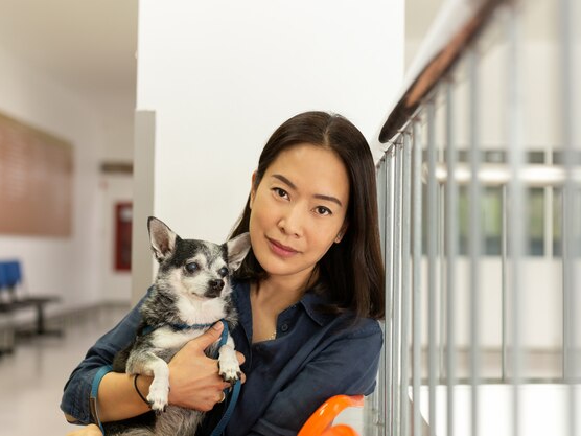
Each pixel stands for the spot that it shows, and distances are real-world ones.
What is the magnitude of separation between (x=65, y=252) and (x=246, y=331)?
9627 mm

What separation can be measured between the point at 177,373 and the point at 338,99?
1.27 metres

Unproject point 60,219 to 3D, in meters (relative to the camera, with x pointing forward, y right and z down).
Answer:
(10.17, -3.74, 0.02)

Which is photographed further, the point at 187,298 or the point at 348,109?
the point at 348,109

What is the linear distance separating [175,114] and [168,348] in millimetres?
1058

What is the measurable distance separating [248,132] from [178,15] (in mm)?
498

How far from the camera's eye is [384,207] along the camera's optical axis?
6.34 feet

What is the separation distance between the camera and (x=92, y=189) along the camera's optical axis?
1189 centimetres

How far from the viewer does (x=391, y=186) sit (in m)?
1.76

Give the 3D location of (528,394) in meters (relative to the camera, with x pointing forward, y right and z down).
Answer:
(2.39, 0.91, 0.67)

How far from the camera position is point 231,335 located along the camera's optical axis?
1.60 meters

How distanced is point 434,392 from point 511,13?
679mm

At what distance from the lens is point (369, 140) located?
2.27 meters

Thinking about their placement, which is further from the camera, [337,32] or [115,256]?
[115,256]

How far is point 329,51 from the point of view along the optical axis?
2.30 meters

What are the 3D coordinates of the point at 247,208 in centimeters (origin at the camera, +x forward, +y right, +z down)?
(171, -12, -3)

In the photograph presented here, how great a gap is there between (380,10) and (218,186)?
0.87 m

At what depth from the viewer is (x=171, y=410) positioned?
1467mm

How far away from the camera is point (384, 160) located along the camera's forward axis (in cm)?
189

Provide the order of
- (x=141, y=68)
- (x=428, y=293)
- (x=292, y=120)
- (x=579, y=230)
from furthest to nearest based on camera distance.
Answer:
(x=141, y=68) > (x=292, y=120) > (x=428, y=293) > (x=579, y=230)

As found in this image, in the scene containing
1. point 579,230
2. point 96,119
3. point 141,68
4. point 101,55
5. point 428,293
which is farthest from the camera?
point 96,119

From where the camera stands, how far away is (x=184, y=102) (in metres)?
2.29

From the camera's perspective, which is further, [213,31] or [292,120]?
[213,31]
